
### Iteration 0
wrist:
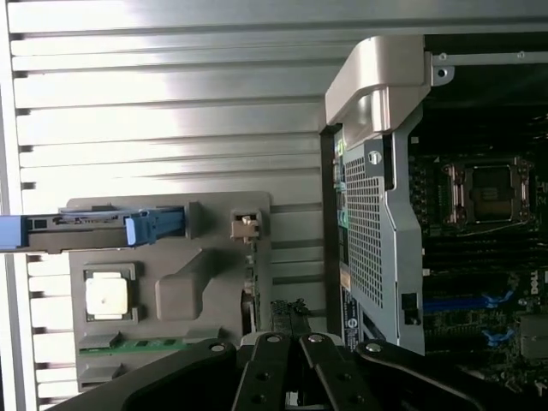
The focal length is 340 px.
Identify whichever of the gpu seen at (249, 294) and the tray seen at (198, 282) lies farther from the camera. the gpu
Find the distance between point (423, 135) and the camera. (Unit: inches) 13.9 in
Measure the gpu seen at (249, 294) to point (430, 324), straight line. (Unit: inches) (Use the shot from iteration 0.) 8.1 in

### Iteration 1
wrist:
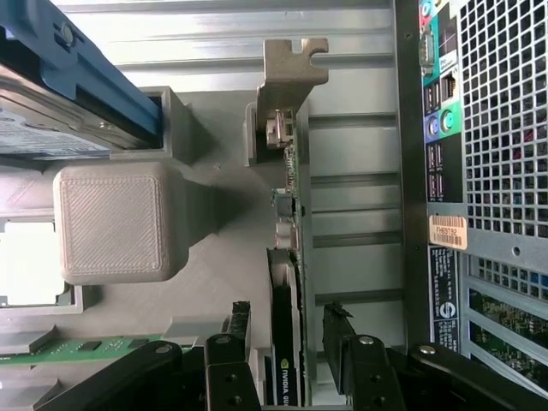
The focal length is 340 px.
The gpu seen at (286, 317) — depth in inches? 5.7 in
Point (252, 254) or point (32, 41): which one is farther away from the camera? point (252, 254)
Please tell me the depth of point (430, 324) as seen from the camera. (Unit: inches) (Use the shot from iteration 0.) 14.3 in
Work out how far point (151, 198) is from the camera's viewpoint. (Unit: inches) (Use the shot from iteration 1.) 3.1 in

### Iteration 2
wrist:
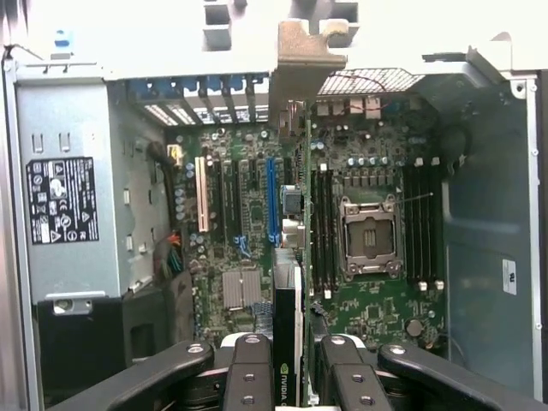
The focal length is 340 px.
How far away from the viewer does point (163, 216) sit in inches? 14.9 in

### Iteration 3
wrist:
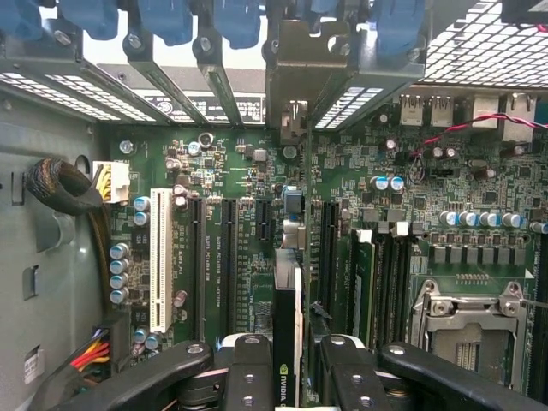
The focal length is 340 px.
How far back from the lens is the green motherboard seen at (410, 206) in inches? 8.3 in
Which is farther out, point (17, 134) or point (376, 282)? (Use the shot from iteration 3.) point (376, 282)

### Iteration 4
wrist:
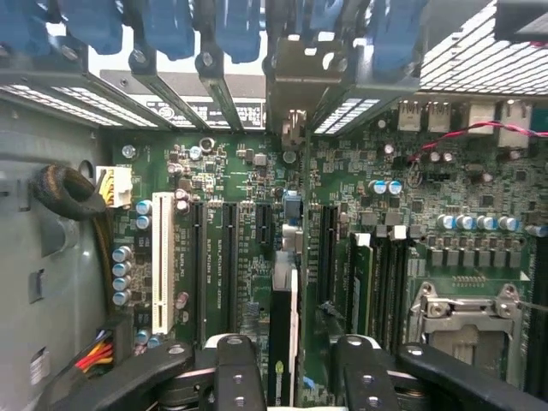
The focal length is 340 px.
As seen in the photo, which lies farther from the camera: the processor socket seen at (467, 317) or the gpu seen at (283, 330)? the processor socket
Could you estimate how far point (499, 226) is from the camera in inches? 8.6 in
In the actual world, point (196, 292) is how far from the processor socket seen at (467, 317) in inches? 6.9 in
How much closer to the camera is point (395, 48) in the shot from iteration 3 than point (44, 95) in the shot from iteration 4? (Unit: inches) 1.3 in
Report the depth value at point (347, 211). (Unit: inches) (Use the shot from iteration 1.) 9.0 in
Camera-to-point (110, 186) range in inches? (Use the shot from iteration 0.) 14.5 in
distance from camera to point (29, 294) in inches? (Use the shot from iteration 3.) 5.9 in
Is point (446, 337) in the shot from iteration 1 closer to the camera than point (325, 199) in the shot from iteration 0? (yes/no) yes
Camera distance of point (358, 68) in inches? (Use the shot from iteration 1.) 8.9 in
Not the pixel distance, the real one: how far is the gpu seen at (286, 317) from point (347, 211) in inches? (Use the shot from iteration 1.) 4.1 in
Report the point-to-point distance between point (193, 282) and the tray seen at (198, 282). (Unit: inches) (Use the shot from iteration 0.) 0.2 in
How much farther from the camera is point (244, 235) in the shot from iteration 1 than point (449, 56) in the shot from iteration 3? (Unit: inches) 3.5 in
